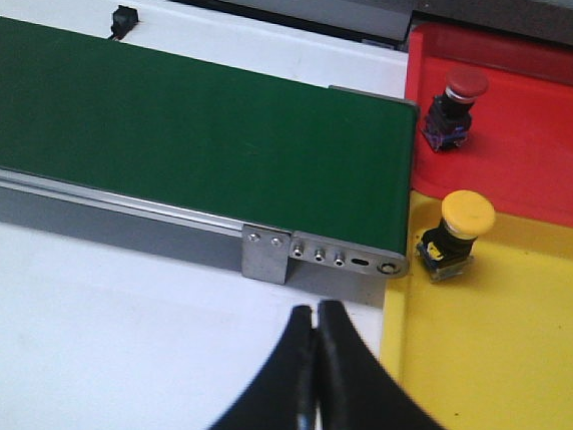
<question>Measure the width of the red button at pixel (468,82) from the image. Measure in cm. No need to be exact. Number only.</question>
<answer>4</answer>
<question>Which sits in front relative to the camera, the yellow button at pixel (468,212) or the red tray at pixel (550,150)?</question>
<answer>yellow button</answer>
